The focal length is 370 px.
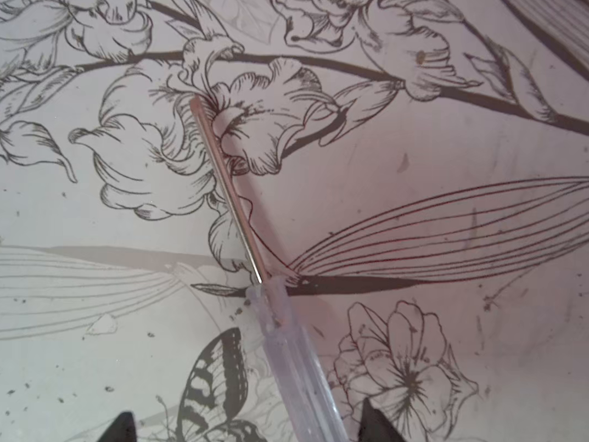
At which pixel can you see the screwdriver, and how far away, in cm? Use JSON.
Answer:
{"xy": [300, 386], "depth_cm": 13.8}

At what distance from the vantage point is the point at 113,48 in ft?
0.47

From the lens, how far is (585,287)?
16.0 centimetres

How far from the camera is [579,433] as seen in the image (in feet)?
0.51

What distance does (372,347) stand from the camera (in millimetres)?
148

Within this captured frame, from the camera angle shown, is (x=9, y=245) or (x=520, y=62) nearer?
(x=9, y=245)

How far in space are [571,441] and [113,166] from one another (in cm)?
20.2

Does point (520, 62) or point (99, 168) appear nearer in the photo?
point (99, 168)

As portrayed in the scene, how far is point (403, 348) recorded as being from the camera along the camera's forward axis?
150 mm

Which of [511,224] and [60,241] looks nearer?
[60,241]

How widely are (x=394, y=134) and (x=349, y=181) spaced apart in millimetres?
25

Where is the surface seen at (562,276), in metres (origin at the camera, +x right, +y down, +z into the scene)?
(0.103, 0.020, 0.159)

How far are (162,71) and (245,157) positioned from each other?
1.87 inches

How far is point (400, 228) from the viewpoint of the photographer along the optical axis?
153 mm

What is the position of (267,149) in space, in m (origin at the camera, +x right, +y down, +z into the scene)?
(-0.012, -0.027, 0.148)

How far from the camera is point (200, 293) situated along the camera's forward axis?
14.1cm

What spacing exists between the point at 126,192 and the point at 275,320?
0.07m

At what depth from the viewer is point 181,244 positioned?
0.14 metres
